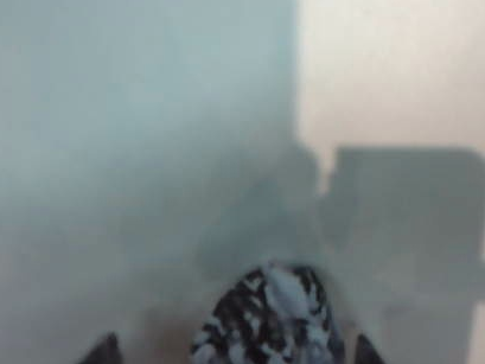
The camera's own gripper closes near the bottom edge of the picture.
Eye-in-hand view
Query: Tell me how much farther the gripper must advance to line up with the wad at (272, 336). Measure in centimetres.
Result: 0.6 cm
